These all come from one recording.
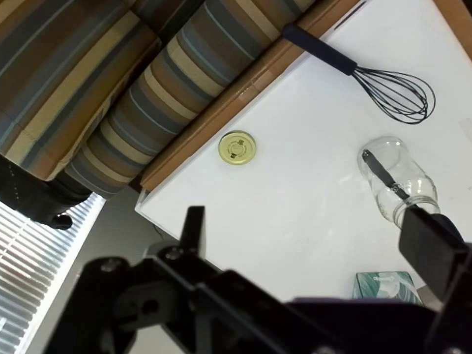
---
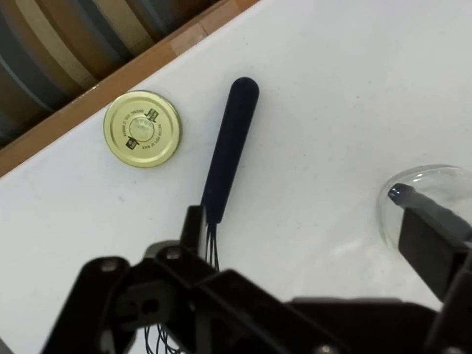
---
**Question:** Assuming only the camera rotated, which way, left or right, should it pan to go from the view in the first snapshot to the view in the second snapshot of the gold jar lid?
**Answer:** right

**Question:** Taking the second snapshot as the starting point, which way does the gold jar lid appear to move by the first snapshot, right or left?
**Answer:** right

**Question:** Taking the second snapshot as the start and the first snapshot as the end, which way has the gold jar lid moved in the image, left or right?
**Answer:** right

